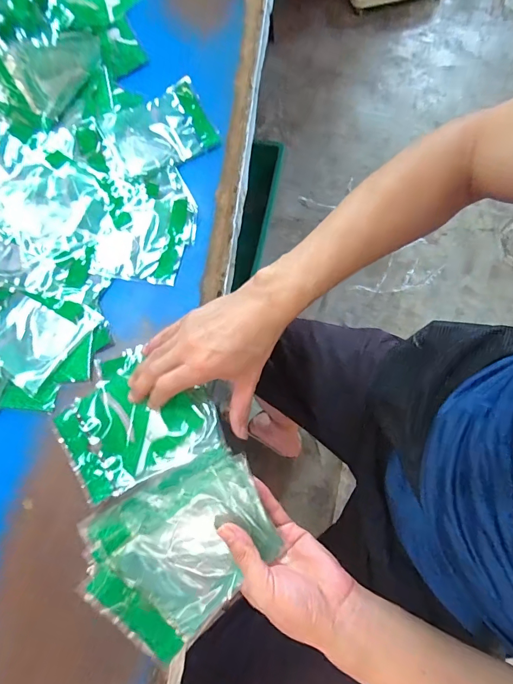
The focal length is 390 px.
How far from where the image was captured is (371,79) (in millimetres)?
1488

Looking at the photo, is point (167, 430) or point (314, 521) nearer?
point (167, 430)

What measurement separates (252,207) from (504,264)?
2.620ft

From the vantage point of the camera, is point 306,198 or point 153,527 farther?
point 306,198

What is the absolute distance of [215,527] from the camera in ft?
1.11

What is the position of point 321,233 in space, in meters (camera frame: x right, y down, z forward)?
(0.062, -0.102, 0.366)

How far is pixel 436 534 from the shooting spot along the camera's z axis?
41.0cm

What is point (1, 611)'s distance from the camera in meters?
0.35

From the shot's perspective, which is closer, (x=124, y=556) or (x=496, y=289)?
(x=124, y=556)

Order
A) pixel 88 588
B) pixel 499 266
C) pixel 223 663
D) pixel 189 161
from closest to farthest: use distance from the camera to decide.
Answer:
pixel 88 588
pixel 189 161
pixel 223 663
pixel 499 266

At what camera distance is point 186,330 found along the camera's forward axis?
362mm

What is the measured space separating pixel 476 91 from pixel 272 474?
1482mm

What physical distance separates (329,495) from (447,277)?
2.449ft

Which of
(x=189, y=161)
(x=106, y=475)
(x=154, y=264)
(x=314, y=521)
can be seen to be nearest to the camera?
(x=106, y=475)

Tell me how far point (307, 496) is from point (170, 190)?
0.84 meters

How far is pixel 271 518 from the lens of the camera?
1.198 feet

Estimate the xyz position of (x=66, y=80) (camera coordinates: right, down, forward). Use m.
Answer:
(-0.253, -0.348, 0.516)

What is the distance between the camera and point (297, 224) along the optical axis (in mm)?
1298

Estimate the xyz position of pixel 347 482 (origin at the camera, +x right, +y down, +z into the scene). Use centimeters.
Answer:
(15.5, 24.0, 66.2)

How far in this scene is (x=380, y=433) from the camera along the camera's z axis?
0.52 meters

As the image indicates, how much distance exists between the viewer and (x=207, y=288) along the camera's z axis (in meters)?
0.44

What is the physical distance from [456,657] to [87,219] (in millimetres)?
563

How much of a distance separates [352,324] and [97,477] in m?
0.89
